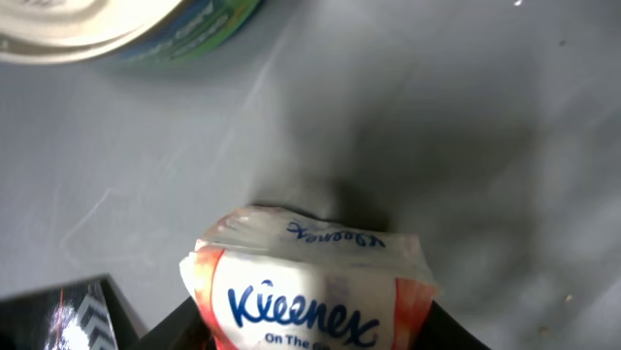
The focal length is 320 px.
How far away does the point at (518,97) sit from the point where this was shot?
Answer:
3.2 in
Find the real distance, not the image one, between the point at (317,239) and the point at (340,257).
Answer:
0.4 in
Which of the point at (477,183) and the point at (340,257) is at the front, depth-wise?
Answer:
the point at (340,257)
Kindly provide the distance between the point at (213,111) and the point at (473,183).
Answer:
3.0 in
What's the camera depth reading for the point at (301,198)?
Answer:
3.6 in
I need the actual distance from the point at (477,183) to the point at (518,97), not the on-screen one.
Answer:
1.0 in
